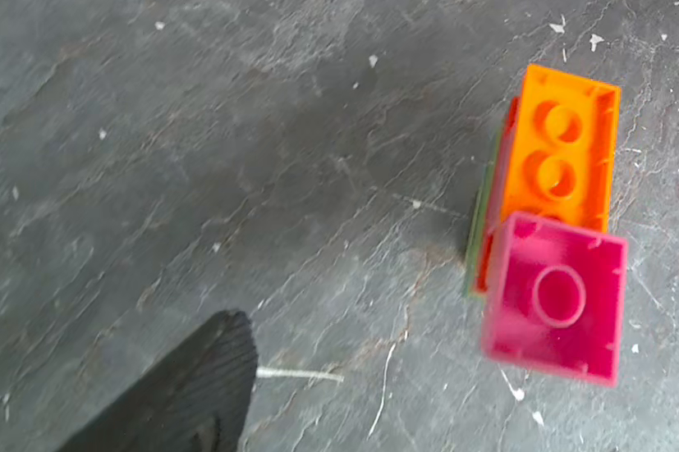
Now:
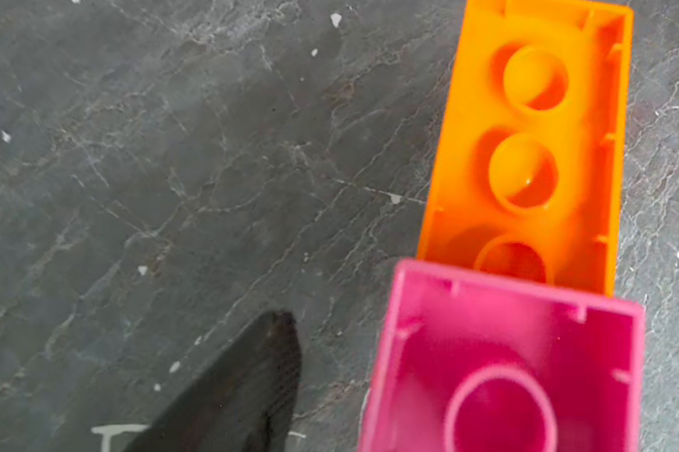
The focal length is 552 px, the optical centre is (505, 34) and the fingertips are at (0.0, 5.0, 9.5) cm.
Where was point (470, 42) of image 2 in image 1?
[523, 99]
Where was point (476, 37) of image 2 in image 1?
[527, 97]
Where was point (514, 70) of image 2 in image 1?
[550, 118]
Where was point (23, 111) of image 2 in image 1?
[116, 115]
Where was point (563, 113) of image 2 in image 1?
[578, 145]
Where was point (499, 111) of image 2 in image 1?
[540, 142]
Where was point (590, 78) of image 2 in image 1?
[593, 126]
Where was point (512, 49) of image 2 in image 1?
[549, 105]
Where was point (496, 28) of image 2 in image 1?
[538, 92]
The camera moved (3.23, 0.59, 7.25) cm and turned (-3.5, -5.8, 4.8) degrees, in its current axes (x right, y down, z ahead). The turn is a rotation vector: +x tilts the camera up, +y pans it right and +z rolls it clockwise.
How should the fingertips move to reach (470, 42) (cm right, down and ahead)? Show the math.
Match in image 1: (523, 99)
Lens distortion: small
With the camera's turn undone = (523, 99) rotated by (3.5, 5.8, -4.8) degrees = (583, 61)
Disparity in x = 583 − 470 = 113 px
Pixels from centre = 583 − 505 = 78 px
Depth = (focal length × move right − pixels from centre × move ahead) / disparity = (552 × 3.23 − 78 × 7.25) / 113 = (1782.96 − 565.5) / 113 = 1217.46 / 113 = 10.8 cm
Right of the camera = (x − centre x) × depth / focal length = (470 − 505) × 10.8 / 552 = -0.7 cm
Down from the camera = (y − centre y) × depth / focal length = (42 − 34) × 10.8 / 552 = 0.2 cm
Offset = (right, down, depth) − fingertips = (-0.7, 0.2, 10.8) − (0.0, 5.0, 9.5) = (-0.7, -4.8, 1.3) cm
Would the fingertips close on that exact spot? no
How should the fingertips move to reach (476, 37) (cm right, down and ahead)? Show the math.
Match in image 1: (527, 97)
Lens distortion: small
With the camera's turn undone = (527, 97) rotated by (3.5, 5.8, -4.8) degrees = (587, 59)
Disparity in x = 587 − 476 = 111 px
Pixels from centre = 587 − 505 = 82 px
Depth = (focal length × move right − pixels from centre × move ahead) / disparity = (552 × 3.23 − 82 × 7.25) / 111 = (1782.96 − 594.5) / 111 = 1188.46 / 111 = 10.7 cm
Right of the camera = (x − centre x) × depth / focal length = (476 − 505) × 10.7 / 552 = -0.6 cm
Down from the camera = (y − centre y) × depth / focal length = (37 − 34) × 10.7 / 552 = 0.1 cm
Offset = (right, down, depth) − fingertips = (-0.6, 0.1, 10.7) − (0.0, 5.0, 9.5) = (-0.6, -4.9, 1.2) cm
Would the fingertips close on that exact spot? no
